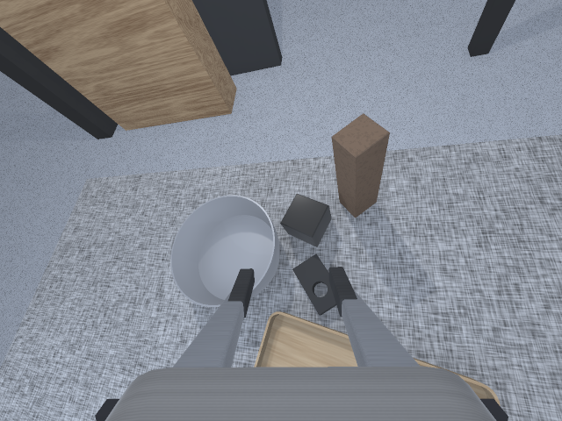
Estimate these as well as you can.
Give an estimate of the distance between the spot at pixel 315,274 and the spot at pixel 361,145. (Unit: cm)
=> 16.6
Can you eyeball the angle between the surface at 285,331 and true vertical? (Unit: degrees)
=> 90
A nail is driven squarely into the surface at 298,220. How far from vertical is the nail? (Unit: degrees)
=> 0
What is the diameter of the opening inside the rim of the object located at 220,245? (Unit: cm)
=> 14.1
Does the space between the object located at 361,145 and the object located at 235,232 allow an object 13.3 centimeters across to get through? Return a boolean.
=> false
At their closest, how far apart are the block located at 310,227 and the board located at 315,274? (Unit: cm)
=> 1.2
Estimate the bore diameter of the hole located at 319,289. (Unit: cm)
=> 1.9
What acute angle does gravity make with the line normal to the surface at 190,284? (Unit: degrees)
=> 81
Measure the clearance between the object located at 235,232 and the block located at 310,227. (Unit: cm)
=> 0.9
